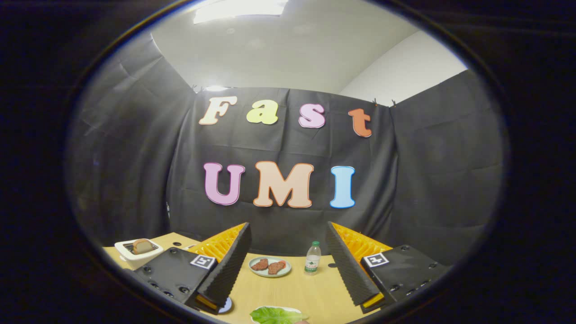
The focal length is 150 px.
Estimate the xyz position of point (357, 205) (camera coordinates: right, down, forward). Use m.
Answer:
(0.432, 0.285, 0.876)

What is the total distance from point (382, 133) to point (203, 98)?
1688 mm

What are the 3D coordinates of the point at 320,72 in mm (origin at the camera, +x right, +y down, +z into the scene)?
(476, -1828, 1953)

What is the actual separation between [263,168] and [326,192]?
436mm

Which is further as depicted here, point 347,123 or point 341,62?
point 341,62

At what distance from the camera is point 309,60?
1692 millimetres

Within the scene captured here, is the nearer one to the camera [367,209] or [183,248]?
[183,248]

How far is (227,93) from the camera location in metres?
1.114

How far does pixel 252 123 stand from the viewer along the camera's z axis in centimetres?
102.2

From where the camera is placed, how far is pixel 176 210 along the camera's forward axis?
0.829m

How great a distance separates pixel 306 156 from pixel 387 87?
1523 mm

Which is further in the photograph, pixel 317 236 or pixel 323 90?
pixel 323 90

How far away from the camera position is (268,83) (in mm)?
2224

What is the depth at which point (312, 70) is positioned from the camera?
1.909 metres

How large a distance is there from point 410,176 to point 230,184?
1270mm

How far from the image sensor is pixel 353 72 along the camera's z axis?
183.4 centimetres

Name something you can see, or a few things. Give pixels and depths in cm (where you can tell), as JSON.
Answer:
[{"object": "wooden table", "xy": [310, 292]}, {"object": "leafy greens", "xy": [276, 315]}, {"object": "light plate", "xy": [270, 267], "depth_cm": 56.0}, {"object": "small clear bottle", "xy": [312, 258]}, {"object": "white toaster", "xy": [135, 253]}]

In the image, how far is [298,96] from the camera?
1.099 meters
